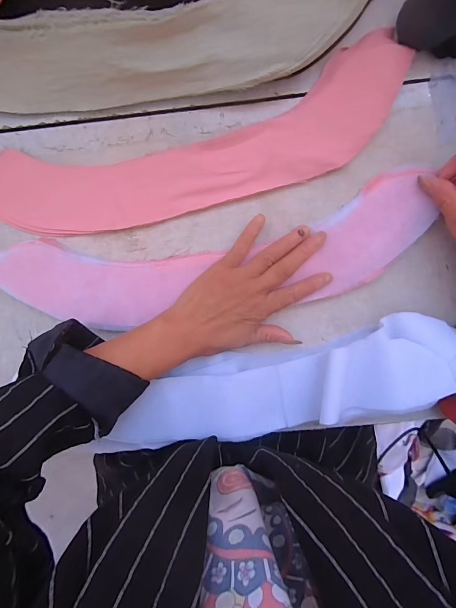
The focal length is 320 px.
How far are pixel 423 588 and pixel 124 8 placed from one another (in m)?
0.430

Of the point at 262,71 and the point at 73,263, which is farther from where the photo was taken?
the point at 73,263

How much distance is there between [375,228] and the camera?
30.3cm

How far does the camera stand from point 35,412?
240mm

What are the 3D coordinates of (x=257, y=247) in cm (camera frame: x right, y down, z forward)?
(2.9, -5.9, 31.6)

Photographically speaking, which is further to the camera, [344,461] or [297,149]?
[344,461]

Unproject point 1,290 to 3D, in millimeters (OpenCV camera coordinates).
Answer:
(-235, -17, 333)

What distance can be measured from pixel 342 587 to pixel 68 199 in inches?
14.10

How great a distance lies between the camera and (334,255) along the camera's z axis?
0.311 m

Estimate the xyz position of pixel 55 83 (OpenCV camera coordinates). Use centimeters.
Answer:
(-15.2, -19.7, 27.0)

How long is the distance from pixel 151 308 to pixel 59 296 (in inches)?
3.74

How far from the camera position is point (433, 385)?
29.2 centimetres

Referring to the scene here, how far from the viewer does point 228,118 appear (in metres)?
0.299

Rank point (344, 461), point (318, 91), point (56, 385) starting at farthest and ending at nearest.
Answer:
point (344, 461) → point (318, 91) → point (56, 385)

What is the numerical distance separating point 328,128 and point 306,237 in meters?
0.101

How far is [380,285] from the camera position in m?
0.325

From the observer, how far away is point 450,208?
27.1 centimetres

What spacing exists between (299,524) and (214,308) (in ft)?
0.547

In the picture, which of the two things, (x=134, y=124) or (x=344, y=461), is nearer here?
(x=134, y=124)

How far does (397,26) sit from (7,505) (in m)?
0.495

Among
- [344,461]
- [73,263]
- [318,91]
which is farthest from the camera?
[344,461]

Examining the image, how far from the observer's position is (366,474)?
1.419 feet

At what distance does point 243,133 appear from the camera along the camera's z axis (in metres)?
0.294
